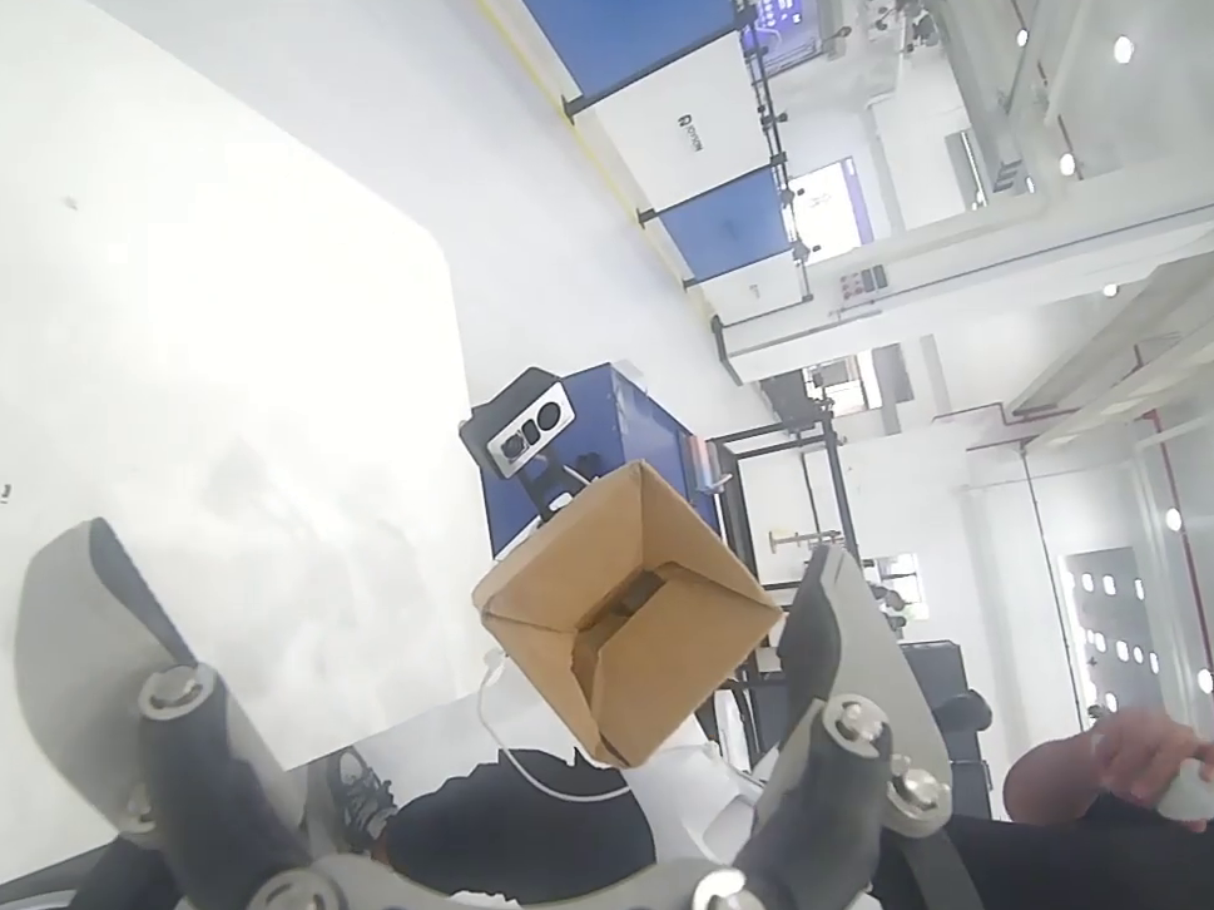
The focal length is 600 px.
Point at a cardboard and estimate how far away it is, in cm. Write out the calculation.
Position in the image: (634, 646)
Edges: (538, 690), (715, 535)
Size in the image = sqrt((715 - 538)**2 + (690 - 535)**2) = 235 px
True size ~ 7.8 cm
Distance = focal length * true size / size in the image = 600 * 7.8 / 235 = 19.9 cm
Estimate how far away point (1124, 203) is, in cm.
417.7
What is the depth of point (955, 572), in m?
6.127
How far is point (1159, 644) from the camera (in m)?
5.192
